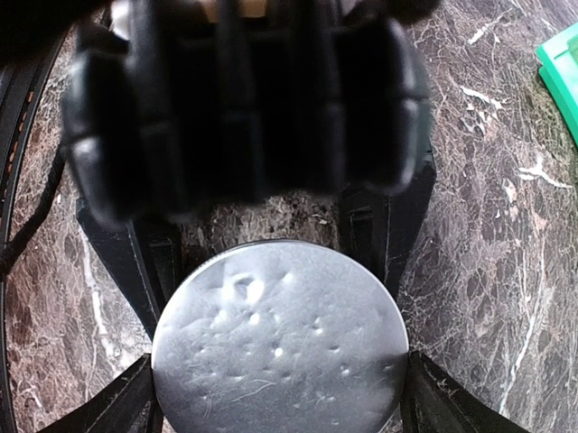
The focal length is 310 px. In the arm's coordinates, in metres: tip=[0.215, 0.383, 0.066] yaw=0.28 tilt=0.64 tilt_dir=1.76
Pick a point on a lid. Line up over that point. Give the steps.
Lid: at (280, 347)
Where the gripper would land: (281, 373)
Error right in the image ≈ -0.001 m
Error up in the image ≈ 0.012 m
Image right, in the arm's axes = (cos(yaw), sin(yaw)) = (cos(0.28), sin(0.28)) = (0.961, 0.276)
Image up, in the arm's axes = (-sin(yaw), cos(yaw)) = (-0.276, 0.961)
Move = error right × image right + error up × image up = -0.001 × (0.961, 0.276) + 0.012 × (-0.276, 0.961) = (-0.004, 0.011) m
Target = tip + move = (0.215, 0.383) + (-0.004, 0.011) = (0.211, 0.394) m
Length of the move = √((-0.004)² + 0.011²) = 0.012 m
Lined up already (within 0.02 m)? 0.012 < 0.02, so yes
